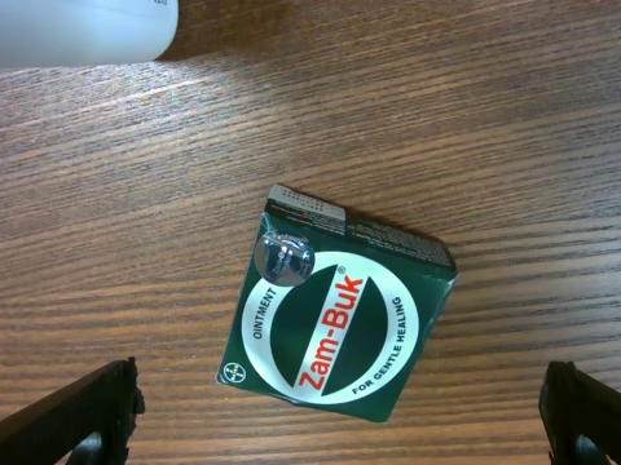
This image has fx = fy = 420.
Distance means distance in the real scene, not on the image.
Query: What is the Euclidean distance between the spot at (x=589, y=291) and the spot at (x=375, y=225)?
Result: Close to 8.6 centimeters.
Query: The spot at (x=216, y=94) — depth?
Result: Maybe 13.1 centimeters.
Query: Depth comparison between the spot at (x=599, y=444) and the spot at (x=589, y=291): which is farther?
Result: That would be the spot at (x=589, y=291).
